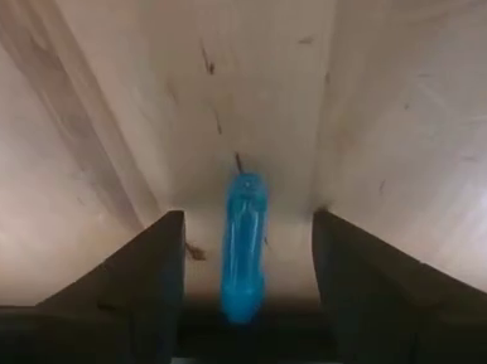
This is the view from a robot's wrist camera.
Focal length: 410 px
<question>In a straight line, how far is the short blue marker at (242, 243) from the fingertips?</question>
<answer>Distance is 0.2 inches.</answer>
